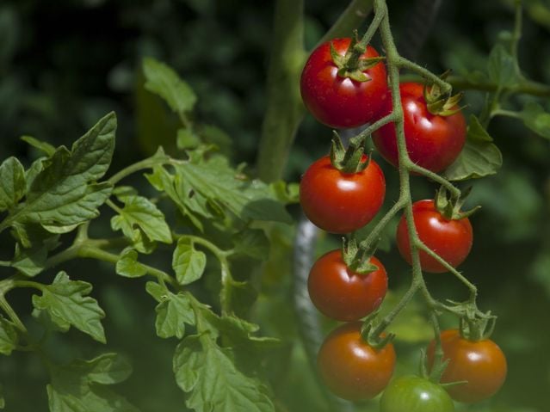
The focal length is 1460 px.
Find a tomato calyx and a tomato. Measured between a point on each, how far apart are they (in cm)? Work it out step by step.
Tomato calyx: at (354, 61), depth ≈ 52.5 cm
Tomato: at (423, 132), depth ≈ 53.8 cm
Offset across the image ≈ 3.5 cm
Depth offset = 53.8 - 52.5 = 1.3 cm
Distance = √(offset across the image² + depth offset²) = √(3.5² + 1.3²) = 3.7 cm
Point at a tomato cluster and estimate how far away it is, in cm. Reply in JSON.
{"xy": [359, 269], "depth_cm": 54.1}
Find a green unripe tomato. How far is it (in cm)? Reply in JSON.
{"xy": [417, 410], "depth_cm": 53.2}
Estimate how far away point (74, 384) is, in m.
0.546
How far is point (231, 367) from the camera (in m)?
0.553
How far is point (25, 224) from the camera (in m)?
0.543
